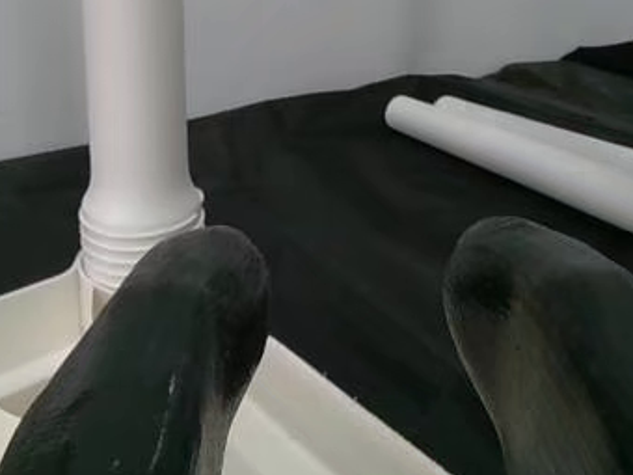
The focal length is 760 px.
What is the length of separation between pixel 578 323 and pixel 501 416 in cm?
2.5

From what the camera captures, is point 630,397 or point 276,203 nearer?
point 630,397

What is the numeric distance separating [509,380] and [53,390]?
0.161 feet

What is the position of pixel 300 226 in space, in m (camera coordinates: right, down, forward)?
(-0.009, -0.006, 0.409)

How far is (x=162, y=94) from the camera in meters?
0.286

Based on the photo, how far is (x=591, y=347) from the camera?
0.225ft

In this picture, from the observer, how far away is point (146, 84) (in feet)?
0.918

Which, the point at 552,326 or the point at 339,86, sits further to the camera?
the point at 339,86

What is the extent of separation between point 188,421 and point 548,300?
0.037m

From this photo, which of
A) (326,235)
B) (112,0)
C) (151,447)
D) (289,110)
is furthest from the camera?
(289,110)

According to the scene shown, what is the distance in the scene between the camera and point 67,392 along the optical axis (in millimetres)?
65

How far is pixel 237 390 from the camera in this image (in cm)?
8.7

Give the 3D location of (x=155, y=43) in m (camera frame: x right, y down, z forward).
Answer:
(-0.060, -0.072, 0.277)

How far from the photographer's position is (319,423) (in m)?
0.253

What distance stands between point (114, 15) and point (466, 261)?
0.692 ft

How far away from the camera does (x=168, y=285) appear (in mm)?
77

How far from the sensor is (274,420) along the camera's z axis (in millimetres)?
263

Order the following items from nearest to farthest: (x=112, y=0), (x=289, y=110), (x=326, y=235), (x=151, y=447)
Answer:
1. (x=151, y=447)
2. (x=112, y=0)
3. (x=326, y=235)
4. (x=289, y=110)

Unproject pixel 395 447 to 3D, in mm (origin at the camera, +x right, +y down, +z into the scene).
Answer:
(24, 63, 233)

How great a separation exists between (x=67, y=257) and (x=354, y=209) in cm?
15.9

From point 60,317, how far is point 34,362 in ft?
0.065

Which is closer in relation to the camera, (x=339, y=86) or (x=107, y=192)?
(x=107, y=192)

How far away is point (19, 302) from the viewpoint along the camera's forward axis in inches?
10.88
